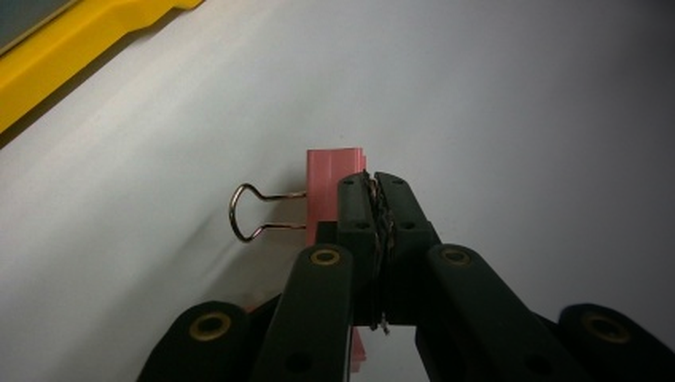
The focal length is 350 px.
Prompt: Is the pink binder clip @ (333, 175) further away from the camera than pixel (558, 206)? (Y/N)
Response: N

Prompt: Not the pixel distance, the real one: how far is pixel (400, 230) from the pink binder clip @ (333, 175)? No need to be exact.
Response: approx 4 centimetres

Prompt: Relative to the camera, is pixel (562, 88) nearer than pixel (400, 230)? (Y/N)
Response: N

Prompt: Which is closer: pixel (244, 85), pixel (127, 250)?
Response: Should be pixel (127, 250).

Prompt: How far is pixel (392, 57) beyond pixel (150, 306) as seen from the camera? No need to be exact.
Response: Roughly 5 centimetres.

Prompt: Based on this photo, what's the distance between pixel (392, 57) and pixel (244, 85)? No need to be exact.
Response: Roughly 8 centimetres.

